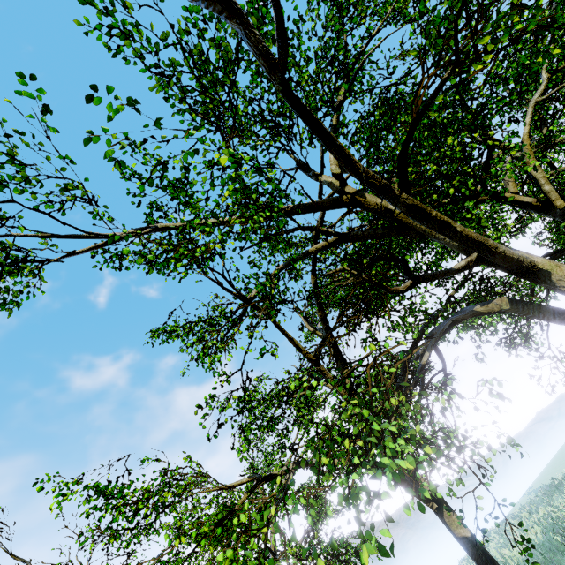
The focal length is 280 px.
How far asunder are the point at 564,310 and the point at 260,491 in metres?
21.7

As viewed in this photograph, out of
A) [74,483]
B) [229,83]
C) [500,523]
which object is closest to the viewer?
[229,83]

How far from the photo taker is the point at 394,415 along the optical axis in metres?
5.18

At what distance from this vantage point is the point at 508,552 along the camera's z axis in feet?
78.2

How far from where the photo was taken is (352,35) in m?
10.3

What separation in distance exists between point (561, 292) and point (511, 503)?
22.7ft

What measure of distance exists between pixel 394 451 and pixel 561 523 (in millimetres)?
25634

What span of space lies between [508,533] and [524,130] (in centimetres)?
3701

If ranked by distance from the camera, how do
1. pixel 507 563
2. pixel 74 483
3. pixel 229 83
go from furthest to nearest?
pixel 507 563 → pixel 74 483 → pixel 229 83

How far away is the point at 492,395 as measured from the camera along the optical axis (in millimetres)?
5383

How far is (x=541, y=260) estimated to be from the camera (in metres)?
4.90

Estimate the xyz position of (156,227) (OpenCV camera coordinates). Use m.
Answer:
(-3.73, -1.64, 8.38)

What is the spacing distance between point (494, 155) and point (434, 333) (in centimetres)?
2356

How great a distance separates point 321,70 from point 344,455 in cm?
1046

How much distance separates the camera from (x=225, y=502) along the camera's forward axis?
56.0 feet

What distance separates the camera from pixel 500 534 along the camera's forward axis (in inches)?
1242

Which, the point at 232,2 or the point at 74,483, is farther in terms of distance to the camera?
the point at 74,483

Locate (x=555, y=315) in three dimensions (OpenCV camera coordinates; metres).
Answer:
(4.62, 0.56, 4.78)

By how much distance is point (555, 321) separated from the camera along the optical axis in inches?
187

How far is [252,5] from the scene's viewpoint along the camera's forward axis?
6316 mm

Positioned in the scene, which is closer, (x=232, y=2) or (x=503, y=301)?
(x=232, y=2)

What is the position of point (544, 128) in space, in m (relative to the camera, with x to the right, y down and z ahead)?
(19.78, -11.64, 21.34)

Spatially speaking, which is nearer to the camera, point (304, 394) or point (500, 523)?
point (304, 394)
